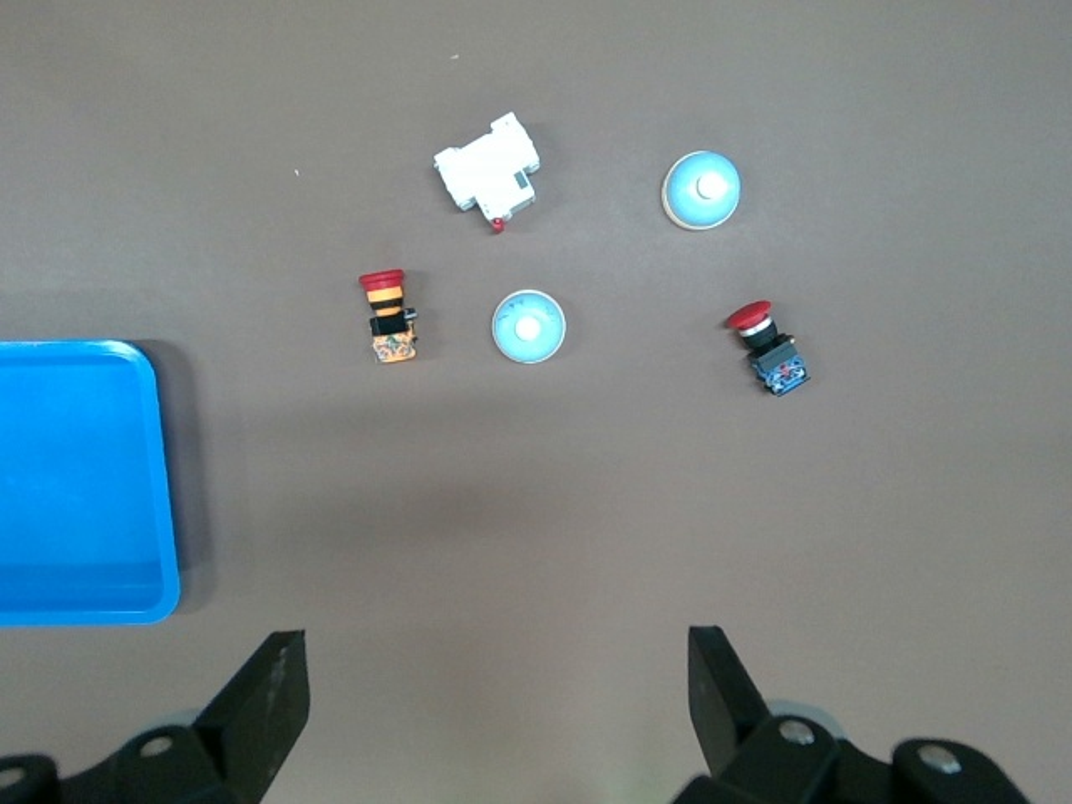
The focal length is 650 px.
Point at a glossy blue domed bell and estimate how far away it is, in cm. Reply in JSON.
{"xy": [700, 188], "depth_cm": 51.5}
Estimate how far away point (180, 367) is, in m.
0.59
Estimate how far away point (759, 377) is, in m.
0.57
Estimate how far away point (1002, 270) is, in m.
0.56
